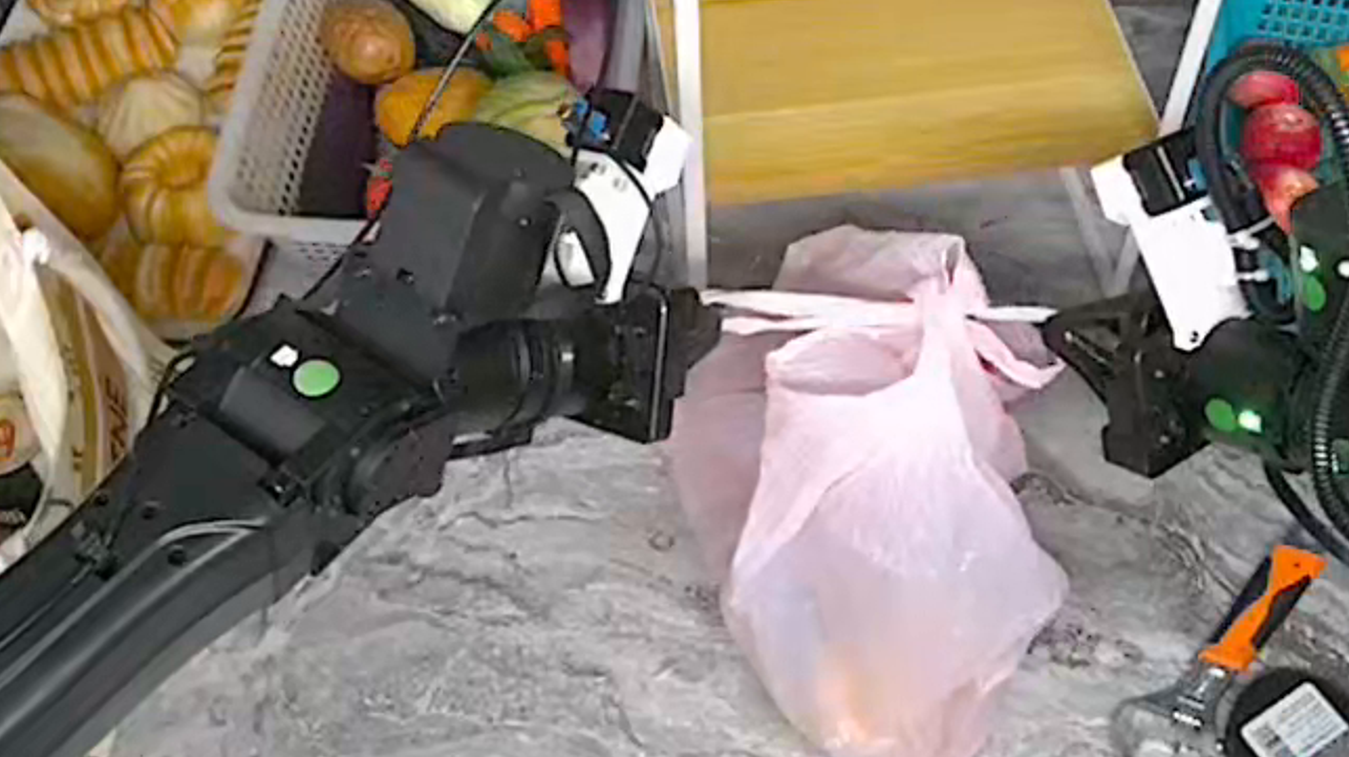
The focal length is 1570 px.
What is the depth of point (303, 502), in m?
0.517
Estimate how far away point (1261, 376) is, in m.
0.662
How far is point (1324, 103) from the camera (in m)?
0.569
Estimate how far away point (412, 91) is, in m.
1.105
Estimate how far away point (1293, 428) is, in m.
0.647
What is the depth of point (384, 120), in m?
1.099
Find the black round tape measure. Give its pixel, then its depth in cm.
(1305, 753), 84.6 cm
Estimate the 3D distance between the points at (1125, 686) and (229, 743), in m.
0.506
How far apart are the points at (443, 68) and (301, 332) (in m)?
0.590
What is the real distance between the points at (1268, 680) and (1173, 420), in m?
0.273
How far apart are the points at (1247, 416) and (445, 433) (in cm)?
33.9
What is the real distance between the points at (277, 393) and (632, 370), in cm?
17.4
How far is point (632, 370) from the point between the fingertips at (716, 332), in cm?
10.5
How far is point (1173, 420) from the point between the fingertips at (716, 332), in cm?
21.6
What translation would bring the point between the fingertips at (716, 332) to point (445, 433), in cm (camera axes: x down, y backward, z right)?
1.6, 19.2, -10.3
